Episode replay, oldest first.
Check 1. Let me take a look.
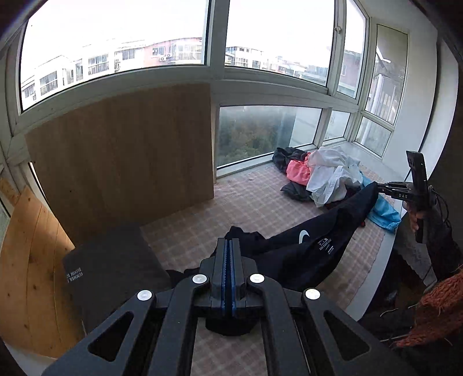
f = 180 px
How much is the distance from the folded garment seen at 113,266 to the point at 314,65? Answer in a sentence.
The Euclidean distance from the folded garment seen at 113,266 to the point at 314,65 measures 47.8 inches.
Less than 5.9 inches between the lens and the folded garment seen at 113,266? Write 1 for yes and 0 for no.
0
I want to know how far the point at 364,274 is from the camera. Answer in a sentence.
The depth at the point at 364,274 is 16.2 inches.
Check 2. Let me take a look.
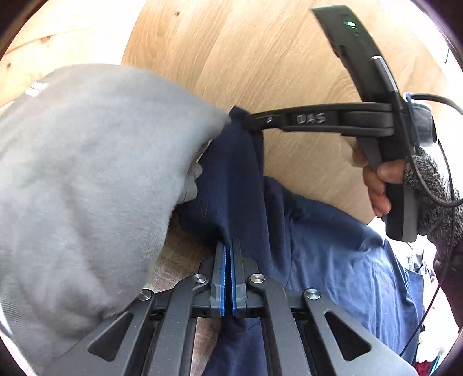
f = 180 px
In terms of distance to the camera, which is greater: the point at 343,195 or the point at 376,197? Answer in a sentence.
In this photo, of the point at 343,195 and the point at 376,197, the more distant one is the point at 343,195.
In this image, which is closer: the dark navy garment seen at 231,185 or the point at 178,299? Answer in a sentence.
The nearer to the camera, of the dark navy garment seen at 231,185 and the point at 178,299, is the point at 178,299.
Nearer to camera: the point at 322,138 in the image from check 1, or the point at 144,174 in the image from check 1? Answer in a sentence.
Of the point at 144,174 in the image from check 1 and the point at 322,138 in the image from check 1, the one nearer the lens is the point at 144,174 in the image from check 1.
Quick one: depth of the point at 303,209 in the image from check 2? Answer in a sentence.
The point at 303,209 in the image from check 2 appears at a camera distance of 9.1 inches.
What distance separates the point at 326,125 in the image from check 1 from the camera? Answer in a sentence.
The distance between the camera and the point at 326,125 in the image from check 1 comes out to 39.2 inches.
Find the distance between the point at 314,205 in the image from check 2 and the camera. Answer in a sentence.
The photo places the point at 314,205 in the image from check 2 at a depth of 9.4 inches.
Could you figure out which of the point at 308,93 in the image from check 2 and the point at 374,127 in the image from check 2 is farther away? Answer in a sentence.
Given the point at 308,93 in the image from check 2 and the point at 374,127 in the image from check 2, the farther one from the lens is the point at 308,93 in the image from check 2.
